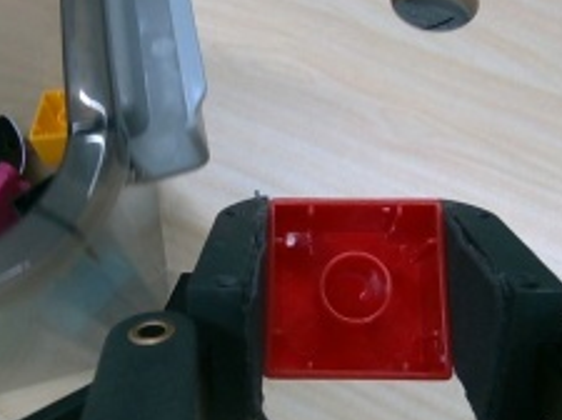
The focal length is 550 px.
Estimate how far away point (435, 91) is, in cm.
28.1
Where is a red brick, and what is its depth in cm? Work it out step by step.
Pixel: (353, 283)
Endpoints: (358, 201), (358, 378)
Size in pixels = 378 - 201 = 177 px
Actual size ≈ 3.0 cm
Distance from the camera = focal length × actual size / size in pixels = 550 × 3.0 / 177 = 9.3 cm
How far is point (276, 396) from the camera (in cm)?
21.5
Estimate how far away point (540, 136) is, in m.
0.27
